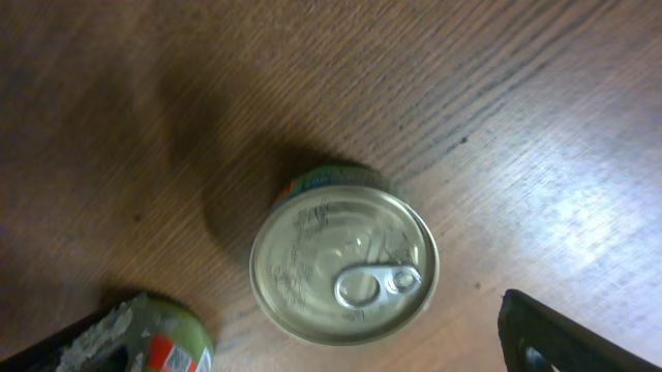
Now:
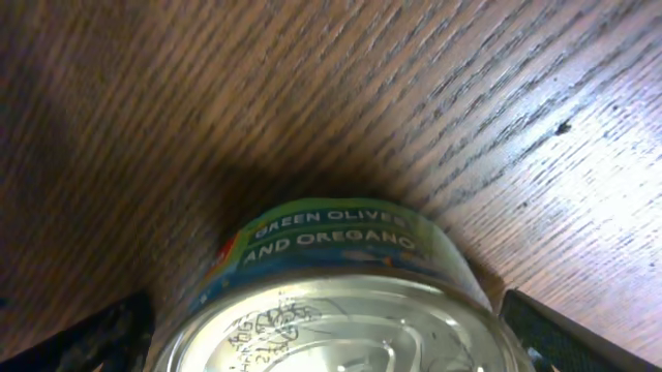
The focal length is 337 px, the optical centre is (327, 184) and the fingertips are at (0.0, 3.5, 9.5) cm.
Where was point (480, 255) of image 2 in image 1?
[423, 210]
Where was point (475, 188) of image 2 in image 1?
[420, 170]
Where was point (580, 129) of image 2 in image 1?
[473, 142]
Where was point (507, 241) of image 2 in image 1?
[437, 202]
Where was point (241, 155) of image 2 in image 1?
[299, 140]
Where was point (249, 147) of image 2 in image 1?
[303, 136]
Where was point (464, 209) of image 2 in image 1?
[414, 181]
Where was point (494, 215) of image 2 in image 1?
[430, 186]
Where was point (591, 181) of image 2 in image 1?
[480, 170]
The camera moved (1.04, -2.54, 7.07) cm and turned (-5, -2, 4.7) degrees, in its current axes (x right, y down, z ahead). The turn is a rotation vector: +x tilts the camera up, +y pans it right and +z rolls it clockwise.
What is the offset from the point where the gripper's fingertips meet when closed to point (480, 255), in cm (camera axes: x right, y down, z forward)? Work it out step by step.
Same point in image 1: (423, 210)
Lens distortion: small
Without the rotation = (423, 210) rotated by (5, 2, -4.7) degrees = (436, 172)
Parallax in y = 172 - 255 = -83 px
Pixels from centre = 172 - 184 = -12 px
Depth = (focal length * move down - pixels from centre * move ahead) / parallax = (337 * (-2.54) - (-12) * 7.07) / (-83) = (-855.98 - (-84.84)) / (-83) = -771.14 / (-83) = 9.3 cm
Right of the camera = (x - centre x) * depth / focal length = (480 - 327) * 9.3 / 337 = 4.2 cm
Down from the camera = (y - centre y) * depth / focal length = (255 - 184) * 9.3 / 337 = 2.0 cm
From the fingertips = (right, down, depth) - fingertips = (4.2, 2.0, 9.3) - (0.0, 3.5, 9.5) = (4.2, -1.5, -0.2) cm
Between the fingers? maybe
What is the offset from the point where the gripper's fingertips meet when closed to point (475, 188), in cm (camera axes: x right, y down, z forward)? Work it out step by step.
Same point in image 1: (420, 170)
Lens distortion: small
Without the rotation = (420, 170) rotated by (5, 2, -4.7) degrees = (431, 132)
Parallax in y = 132 - 188 = -56 px
Pixels from centre = 132 - 184 = -52 px
Depth = (focal length * move down - pixels from centre * move ahead) / parallax = (337 * (-2.54) - (-52) * 7.07) / (-56) = (-855.98 - (-367.64)) / (-56) = -488.34 / (-56) = 8.7 cm
Right of the camera = (x - centre x) * depth / focal length = (475 - 327) * 8.7 / 337 = 3.8 cm
Down from the camera = (y - centre y) * depth / focal length = (188 - 184) * 8.7 / 337 = 0.1 cm
From the fingertips = (right, down, depth) - fingertips = (3.8, 0.1, 8.7) - (0.0, 3.5, 9.5) = (3.8, -3.4, -0.8) cm
Between the fingers? no
